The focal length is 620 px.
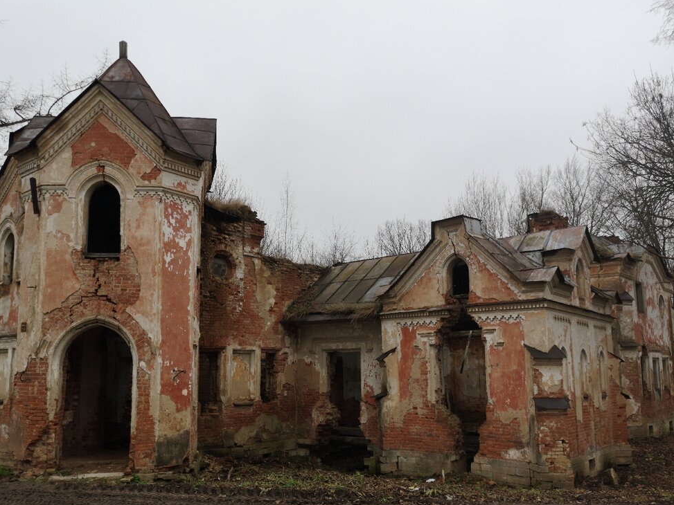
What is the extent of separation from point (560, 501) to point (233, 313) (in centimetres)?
853

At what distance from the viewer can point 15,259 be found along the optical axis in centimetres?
1307

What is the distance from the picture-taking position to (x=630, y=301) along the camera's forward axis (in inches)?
767

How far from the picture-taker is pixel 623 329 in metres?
19.7

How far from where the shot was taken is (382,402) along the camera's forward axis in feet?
44.9

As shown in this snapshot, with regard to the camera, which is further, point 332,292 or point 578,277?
point 332,292

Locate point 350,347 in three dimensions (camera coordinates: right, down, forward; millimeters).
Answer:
(333, 2425, 15640)

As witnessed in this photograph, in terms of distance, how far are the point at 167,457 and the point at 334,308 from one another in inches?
226

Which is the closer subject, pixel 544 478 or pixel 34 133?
pixel 544 478

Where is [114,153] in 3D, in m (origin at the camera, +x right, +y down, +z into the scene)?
(-4.44, -1.97, 12.35)

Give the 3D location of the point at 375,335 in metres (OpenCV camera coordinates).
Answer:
(0.93, 2.05, 15.09)

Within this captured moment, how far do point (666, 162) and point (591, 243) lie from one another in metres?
4.93

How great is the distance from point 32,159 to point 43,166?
1.26ft

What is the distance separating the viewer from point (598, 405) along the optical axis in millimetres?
13399

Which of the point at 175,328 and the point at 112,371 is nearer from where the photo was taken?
the point at 175,328

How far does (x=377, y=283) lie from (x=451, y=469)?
540 cm

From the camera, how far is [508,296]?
39.8 feet

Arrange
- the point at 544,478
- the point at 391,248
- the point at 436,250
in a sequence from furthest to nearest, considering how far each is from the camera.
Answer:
the point at 391,248 > the point at 436,250 > the point at 544,478

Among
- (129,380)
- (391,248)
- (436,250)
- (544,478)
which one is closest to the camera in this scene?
(544,478)

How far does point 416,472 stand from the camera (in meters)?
13.0

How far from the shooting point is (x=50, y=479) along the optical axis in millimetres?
11008

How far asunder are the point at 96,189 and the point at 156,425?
5055 millimetres

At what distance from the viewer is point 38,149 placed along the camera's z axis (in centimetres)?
1242
